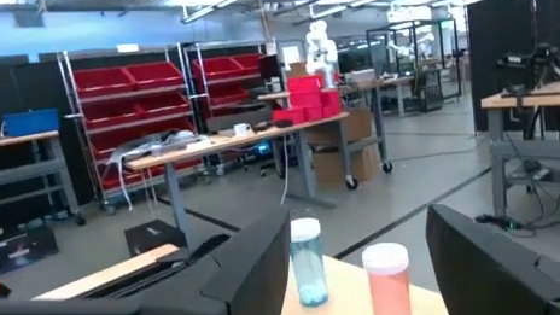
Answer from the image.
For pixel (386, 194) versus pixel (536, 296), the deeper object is pixel (386, 194).
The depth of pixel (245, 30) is 5.92 meters.
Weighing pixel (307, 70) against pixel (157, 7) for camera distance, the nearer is pixel (307, 70).
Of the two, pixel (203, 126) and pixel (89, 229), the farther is pixel (203, 126).
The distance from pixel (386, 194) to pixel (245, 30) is 3.70 meters.
